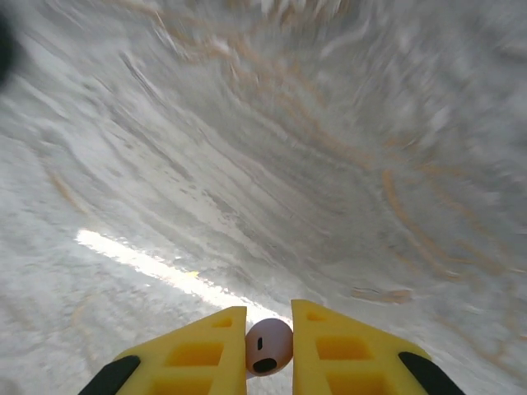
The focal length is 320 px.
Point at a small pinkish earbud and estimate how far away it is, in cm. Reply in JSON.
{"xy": [269, 346], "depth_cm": 8.6}
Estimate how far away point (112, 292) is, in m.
0.14
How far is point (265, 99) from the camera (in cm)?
12.2
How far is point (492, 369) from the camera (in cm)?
13.0
